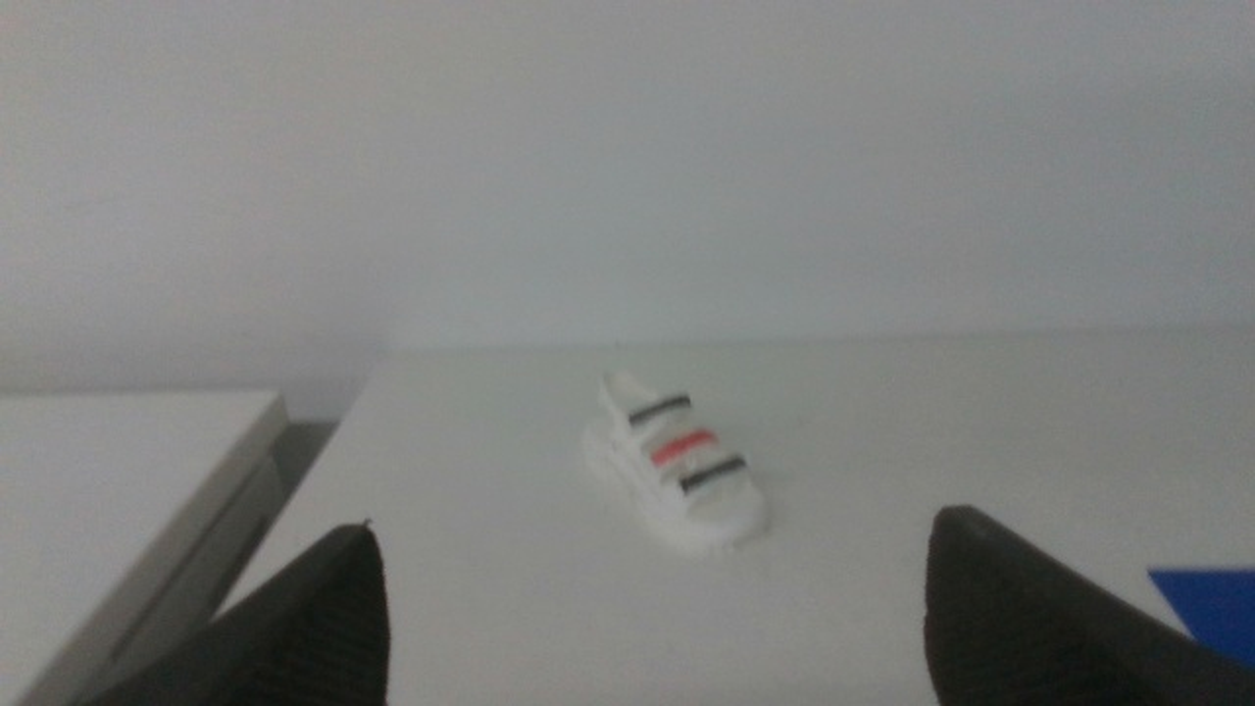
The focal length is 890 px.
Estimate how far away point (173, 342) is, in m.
0.659
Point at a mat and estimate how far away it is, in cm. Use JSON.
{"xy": [1206, 608], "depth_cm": 37.5}
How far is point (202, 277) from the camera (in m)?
0.635
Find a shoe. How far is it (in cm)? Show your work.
Location: (675, 465)
Endpoints: (630, 501), (711, 427)
Span in the image = sqrt((711 - 630)**2 + (501 - 427)**2) = 110 px
True span ~ 5.7 cm
Depth = focal length * true span / span in the image = 890 * 5.7 / 110 = 46.1 cm
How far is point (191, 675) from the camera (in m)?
0.079
